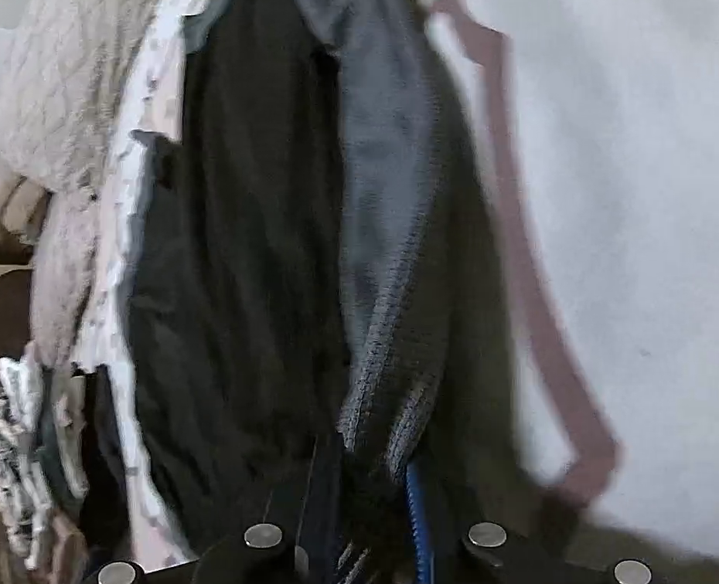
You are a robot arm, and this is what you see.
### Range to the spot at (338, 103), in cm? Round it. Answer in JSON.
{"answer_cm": 19}

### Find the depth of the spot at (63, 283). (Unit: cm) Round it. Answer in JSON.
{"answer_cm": 82}

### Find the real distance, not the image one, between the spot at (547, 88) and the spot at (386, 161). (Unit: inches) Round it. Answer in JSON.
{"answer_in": 2}

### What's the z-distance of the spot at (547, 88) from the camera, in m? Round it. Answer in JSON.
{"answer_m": 0.11}

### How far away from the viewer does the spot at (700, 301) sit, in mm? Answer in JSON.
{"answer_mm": 80}

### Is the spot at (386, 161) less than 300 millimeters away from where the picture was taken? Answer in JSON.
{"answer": true}

